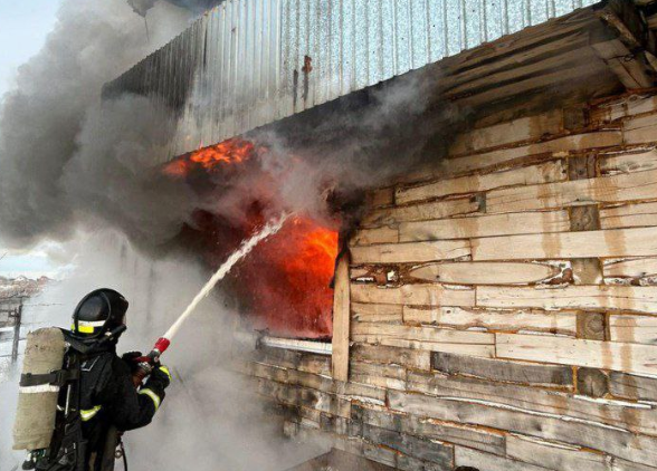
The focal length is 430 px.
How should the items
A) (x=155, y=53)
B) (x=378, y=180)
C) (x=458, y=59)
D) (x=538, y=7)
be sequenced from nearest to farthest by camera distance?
(x=538, y=7), (x=458, y=59), (x=378, y=180), (x=155, y=53)

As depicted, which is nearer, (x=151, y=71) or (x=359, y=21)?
(x=359, y=21)

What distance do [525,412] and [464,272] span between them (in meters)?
1.25

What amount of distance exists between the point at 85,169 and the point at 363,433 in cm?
659

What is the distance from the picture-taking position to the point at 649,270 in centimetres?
313

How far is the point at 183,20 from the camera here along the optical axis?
11.9 m

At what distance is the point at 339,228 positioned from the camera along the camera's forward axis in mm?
5370

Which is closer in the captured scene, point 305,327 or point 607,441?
point 607,441

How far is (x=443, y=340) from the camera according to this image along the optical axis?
4208 mm

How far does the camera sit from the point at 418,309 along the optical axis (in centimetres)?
444

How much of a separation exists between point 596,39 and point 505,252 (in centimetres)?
181

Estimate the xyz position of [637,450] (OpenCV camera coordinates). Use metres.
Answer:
(2.18, 1.51, 3.12)

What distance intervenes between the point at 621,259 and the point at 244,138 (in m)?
4.10

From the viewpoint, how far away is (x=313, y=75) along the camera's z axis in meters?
4.01

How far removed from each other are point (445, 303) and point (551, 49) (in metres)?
2.35

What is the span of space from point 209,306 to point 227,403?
1.96 meters

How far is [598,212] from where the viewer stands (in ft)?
11.1

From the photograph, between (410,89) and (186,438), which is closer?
(410,89)

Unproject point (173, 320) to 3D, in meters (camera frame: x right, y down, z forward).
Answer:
(-3.27, 1.80, 9.10)

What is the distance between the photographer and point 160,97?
6651 mm

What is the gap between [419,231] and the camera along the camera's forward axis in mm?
4503

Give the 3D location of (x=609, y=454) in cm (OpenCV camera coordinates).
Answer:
(205, 160, 323)

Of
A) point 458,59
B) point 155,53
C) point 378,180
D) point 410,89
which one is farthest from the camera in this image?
point 155,53
